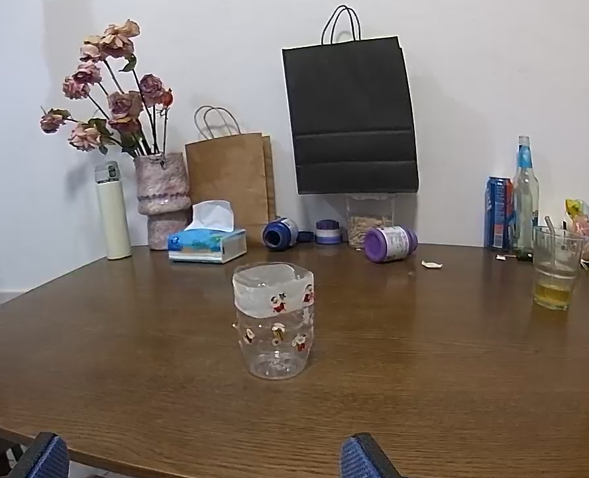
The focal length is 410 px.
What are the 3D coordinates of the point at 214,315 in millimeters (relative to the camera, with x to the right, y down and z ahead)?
(-104, 99, 515)

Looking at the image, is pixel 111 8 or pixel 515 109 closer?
pixel 515 109

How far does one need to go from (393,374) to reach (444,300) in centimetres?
23.1

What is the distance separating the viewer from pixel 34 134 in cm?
110.6

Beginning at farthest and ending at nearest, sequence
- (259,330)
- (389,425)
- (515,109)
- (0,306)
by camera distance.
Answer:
(515,109) → (0,306) → (259,330) → (389,425)

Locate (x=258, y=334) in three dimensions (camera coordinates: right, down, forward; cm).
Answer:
(-3.0, 8.1, 33.9)

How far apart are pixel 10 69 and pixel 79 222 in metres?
0.64

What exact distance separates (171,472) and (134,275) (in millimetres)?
578

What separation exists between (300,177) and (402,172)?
0.22 metres

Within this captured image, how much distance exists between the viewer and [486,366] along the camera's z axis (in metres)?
0.36

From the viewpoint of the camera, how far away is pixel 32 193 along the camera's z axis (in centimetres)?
115.1

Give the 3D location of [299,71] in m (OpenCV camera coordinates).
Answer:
(0.025, -0.361, 0.829)

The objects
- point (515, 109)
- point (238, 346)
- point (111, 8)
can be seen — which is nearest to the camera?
point (238, 346)

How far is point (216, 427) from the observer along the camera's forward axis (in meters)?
0.28

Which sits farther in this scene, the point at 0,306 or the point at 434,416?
the point at 0,306

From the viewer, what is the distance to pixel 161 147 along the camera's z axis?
97.8cm

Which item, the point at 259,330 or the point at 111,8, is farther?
the point at 111,8

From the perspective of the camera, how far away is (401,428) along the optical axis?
27.5cm

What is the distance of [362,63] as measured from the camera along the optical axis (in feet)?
2.58

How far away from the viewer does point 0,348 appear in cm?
41.9

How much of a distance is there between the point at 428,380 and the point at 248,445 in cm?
17.9

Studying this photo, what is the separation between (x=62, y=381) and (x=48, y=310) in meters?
0.28

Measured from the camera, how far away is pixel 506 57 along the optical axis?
826mm
